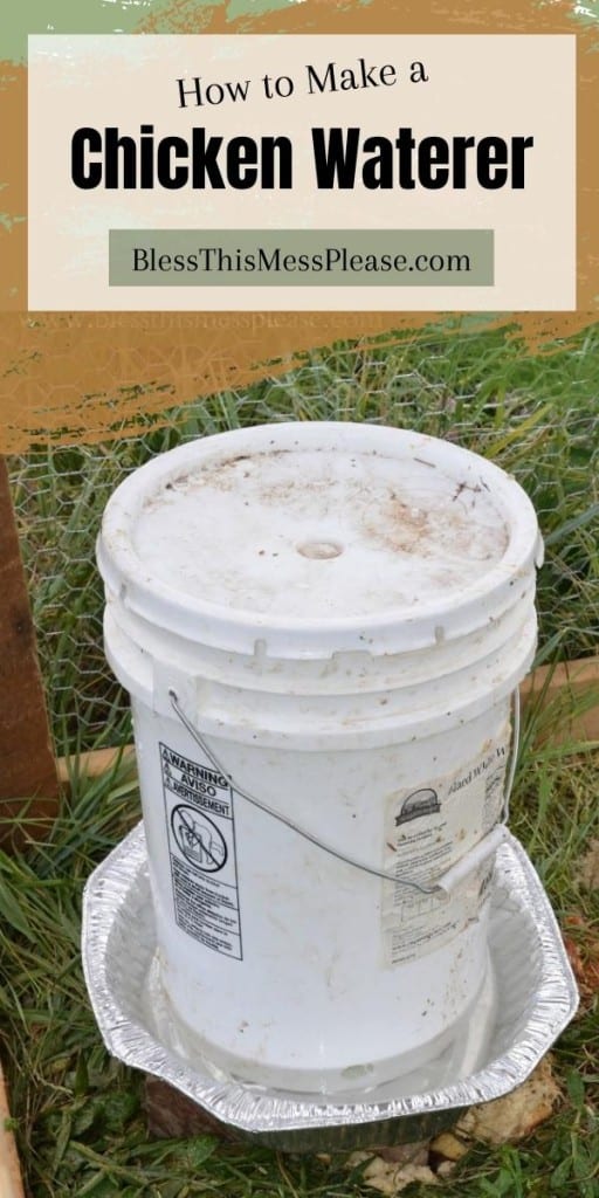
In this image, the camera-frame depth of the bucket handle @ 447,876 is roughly 1.28 meters.
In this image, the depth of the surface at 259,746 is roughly 1.19 meters.
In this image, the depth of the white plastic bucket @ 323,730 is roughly 1.17 meters.
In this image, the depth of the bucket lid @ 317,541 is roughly 1.27 meters.
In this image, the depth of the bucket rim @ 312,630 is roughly 1.14 meters.
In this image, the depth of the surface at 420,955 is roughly 1.32 meters.
